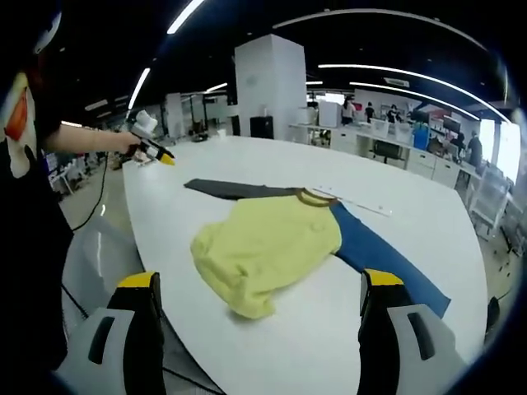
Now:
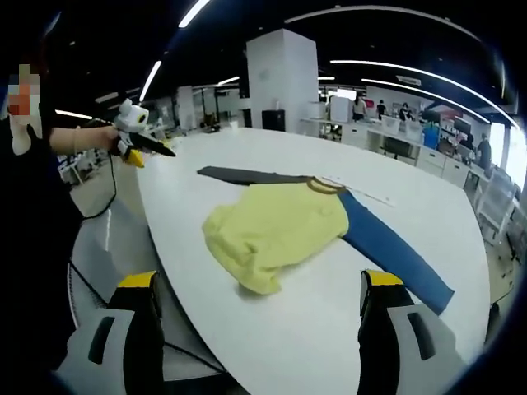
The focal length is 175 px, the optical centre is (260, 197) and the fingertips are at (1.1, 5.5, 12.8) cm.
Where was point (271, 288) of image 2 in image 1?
[264, 312]
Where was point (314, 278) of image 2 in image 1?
[309, 298]
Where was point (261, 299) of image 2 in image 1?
[253, 324]
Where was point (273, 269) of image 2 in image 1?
[266, 293]
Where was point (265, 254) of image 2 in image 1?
[256, 277]
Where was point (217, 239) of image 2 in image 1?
[206, 261]
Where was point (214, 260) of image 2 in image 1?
[204, 283]
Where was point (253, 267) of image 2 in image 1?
[244, 291]
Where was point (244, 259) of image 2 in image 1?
[235, 282]
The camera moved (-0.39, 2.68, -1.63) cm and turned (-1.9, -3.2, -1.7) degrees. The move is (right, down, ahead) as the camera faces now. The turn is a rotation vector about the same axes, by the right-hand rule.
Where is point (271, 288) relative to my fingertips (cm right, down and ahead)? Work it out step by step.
Same point in image 1: (264, 312)
Lens distortion: too large to triangulate
Estimated depth ≈ 25.5 cm
Right of the camera ≈ 1.9 cm
Down from the camera ≈ 14.7 cm
From the fingertips = (right, down, depth) - fingertips = (1.9, 14.7, 25.5) - (1.1, 5.5, 12.8) = (0.8, 9.2, 12.7) cm
Between the fingers? no
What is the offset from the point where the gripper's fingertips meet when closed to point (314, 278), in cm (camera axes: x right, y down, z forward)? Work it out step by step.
Same point in image 1: (309, 298)
Lens distortion: too large to triangulate
Estimated depth ≈ 26.7 cm
Right of the camera ≈ 9.5 cm
Down from the camera ≈ 13.9 cm
From the fingertips = (right, down, depth) - fingertips = (9.5, 13.9, 26.7) - (1.1, 5.5, 12.8) = (8.4, 8.4, 13.9) cm
Between the fingers? no
